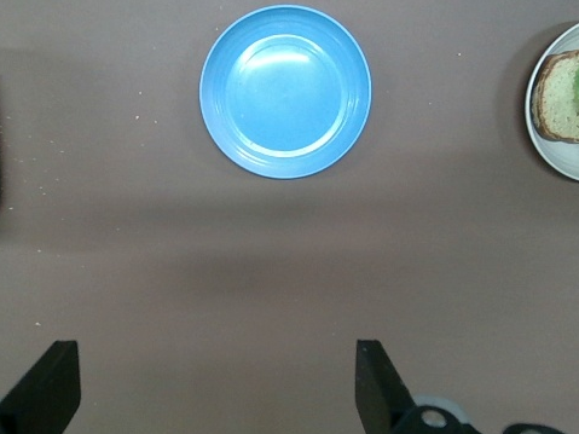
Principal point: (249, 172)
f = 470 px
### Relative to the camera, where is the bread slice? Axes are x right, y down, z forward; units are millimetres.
[372, -63, 554]

